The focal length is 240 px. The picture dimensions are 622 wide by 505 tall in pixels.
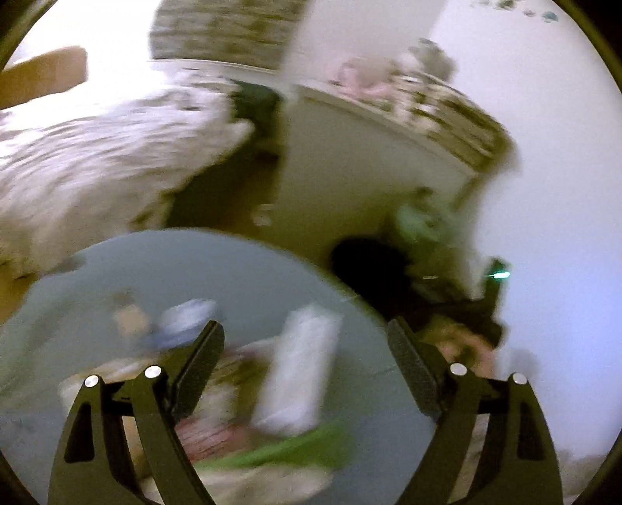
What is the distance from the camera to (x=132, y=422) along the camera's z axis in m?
0.134

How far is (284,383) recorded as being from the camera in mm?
174

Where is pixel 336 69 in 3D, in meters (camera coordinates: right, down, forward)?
(0.200, -1.223, 1.181)

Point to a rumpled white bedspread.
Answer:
(97, 155)

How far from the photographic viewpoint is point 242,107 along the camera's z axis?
112.1cm

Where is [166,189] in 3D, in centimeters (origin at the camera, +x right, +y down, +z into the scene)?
(-37.3, -18.6, 54.5)

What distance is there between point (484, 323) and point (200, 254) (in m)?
0.369

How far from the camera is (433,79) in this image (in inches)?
19.23

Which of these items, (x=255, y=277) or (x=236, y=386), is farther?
(x=255, y=277)

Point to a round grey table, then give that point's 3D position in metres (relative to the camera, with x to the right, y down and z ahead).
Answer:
(218, 264), at (-0.110, 0.007, 0.289)

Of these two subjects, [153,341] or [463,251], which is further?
[463,251]

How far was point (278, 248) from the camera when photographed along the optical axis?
2.776 feet

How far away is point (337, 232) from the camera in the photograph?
772 mm

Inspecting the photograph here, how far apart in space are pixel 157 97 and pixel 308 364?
5.260ft

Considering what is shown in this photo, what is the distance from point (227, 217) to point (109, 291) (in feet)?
3.200

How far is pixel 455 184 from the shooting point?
60.2 cm

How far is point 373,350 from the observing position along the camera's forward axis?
277 millimetres

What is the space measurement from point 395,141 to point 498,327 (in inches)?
20.16
